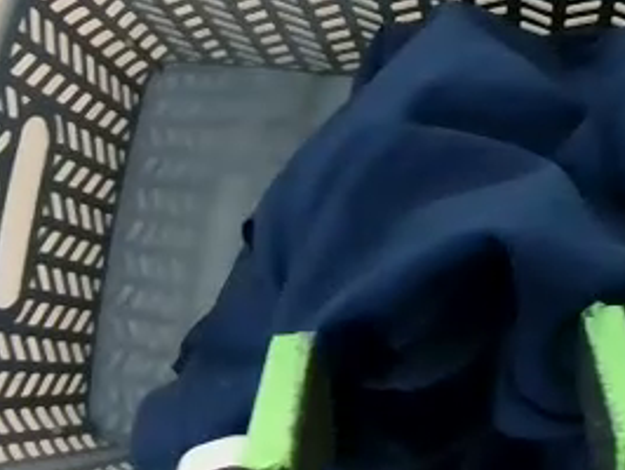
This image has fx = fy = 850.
How far is it from the grey basket at pixel (29,203) over to pixel (222,172) (millimeters)? A rough figure will do. Number only. 104
How far is it from pixel (607,29) over to pixel (273,142) (millimeters)? A rough figure will do. Number only. 180
How far is it from pixel (99,64) over to pixel (623,186) (millimeters)? A rough figure will do. Number only. 285
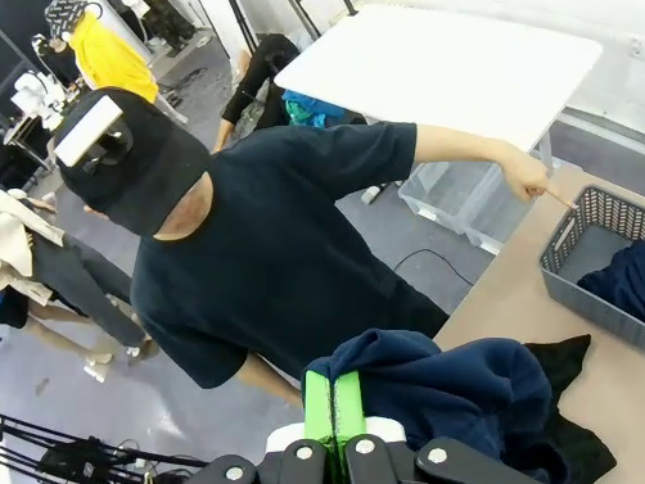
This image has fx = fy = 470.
How far is it from pixel (262,180) over to pixel (337,13) (millimeters)? A rough figure will do. Number only. 2621
How far is it from pixel (153,66) over to pixel (434,259) (millimeters)? A rough figure will do. Number only. 4936
How far is it from pixel (73,349) over to pixel (454,209) (millimeters)? A rough figure will do. Number only. 2396
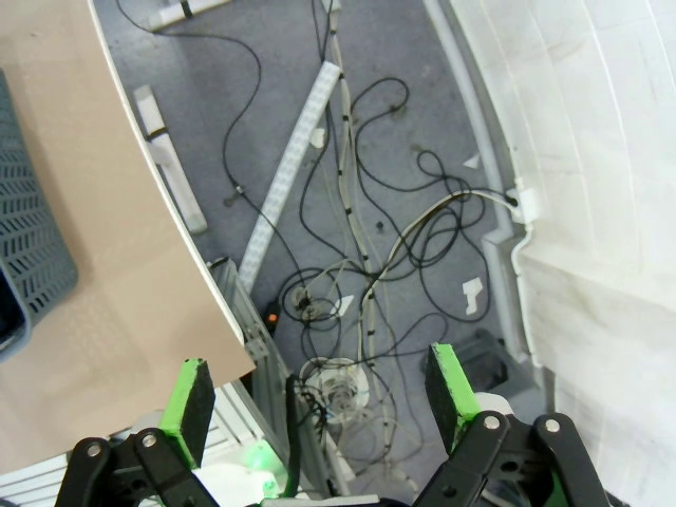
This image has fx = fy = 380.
How far is it from the grey floor at pixel (401,127) over to pixel (196,27) (millimeters)? A rough figure will do. Number only. 780
How far is it from pixel (463,208) over to pixel (486,56) (millimeters)? A rough figure will do. Number only. 565
How far is it from pixel (419,427) over to pixel (212,44) (millimeters)? A rough figure will do. Number only. 1689
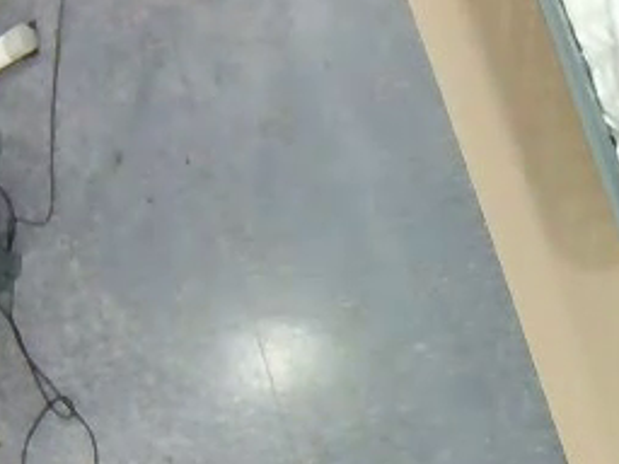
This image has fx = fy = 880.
How far is it from pixel (600,213) over to pixel (168,175) (millimeters)? A rough figure will do. Number only. 1178
How far is it from pixel (322,262) over to pixel (542,441) (millimeters)? A rough figure will do. Number only. 461
How far is it from pixel (117,15) over to pixel (361,64) (millimeters)? A rough figure will do. Number only. 501
